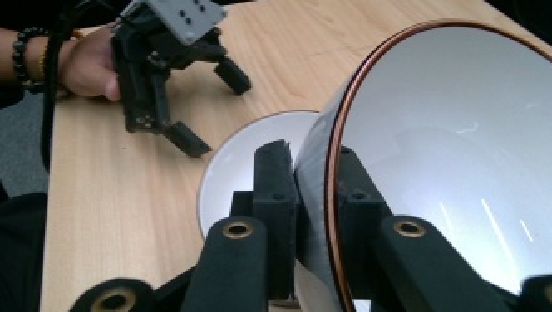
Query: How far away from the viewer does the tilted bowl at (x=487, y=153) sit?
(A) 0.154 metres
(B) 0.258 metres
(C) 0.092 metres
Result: A
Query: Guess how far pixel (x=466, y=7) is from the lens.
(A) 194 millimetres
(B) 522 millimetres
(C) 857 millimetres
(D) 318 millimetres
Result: B
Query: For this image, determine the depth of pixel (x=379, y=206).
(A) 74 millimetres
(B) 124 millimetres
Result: A
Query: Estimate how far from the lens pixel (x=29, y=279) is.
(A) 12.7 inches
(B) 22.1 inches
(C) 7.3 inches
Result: A
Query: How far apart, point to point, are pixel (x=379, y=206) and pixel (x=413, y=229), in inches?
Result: 0.3 inches
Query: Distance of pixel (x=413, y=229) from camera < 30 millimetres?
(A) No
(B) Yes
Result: A
